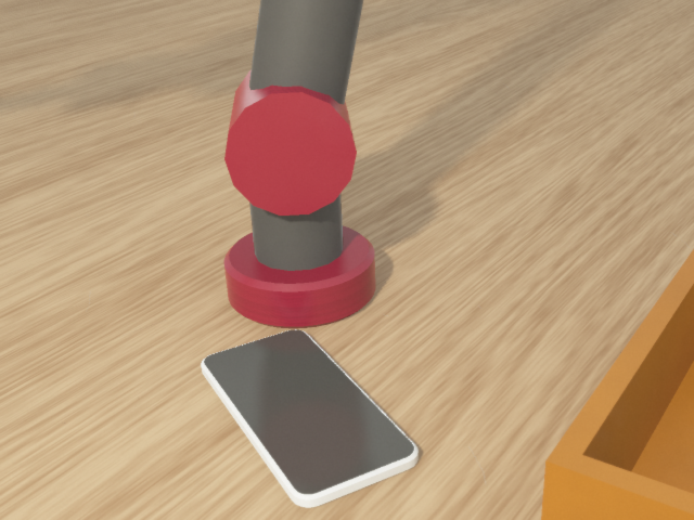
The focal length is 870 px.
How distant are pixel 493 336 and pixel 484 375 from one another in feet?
0.151

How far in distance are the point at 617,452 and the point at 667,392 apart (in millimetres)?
92

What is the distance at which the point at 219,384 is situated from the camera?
52.7 centimetres

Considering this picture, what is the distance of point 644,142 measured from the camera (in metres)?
0.893

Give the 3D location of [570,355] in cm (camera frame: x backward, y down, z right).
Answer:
(-55.3, 6.1, 14.2)

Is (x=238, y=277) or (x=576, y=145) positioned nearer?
(x=238, y=277)

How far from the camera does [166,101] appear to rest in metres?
1.097

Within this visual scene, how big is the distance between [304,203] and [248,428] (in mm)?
152

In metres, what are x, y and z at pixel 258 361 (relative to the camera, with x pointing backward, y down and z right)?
(-0.548, 0.064, -0.055)

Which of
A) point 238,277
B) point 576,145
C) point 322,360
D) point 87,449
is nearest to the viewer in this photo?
point 87,449

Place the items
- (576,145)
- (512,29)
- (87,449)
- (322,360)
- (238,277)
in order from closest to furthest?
(87,449)
(322,360)
(238,277)
(576,145)
(512,29)

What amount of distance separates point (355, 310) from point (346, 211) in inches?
7.16

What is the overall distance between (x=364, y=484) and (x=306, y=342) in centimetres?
13.5

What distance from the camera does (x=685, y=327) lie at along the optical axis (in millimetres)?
489

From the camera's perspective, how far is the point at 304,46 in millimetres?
529

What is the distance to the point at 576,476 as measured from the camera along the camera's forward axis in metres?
0.348

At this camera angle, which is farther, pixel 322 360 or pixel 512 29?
pixel 512 29

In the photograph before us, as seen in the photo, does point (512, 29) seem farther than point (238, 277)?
Yes

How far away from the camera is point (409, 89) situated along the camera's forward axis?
110.0 centimetres

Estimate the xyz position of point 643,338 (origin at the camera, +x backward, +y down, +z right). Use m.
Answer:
(-0.431, 0.039, 0.146)

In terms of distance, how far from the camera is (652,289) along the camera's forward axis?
62.4cm

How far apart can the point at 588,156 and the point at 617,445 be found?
1.661ft

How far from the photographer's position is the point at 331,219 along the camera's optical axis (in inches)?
23.38
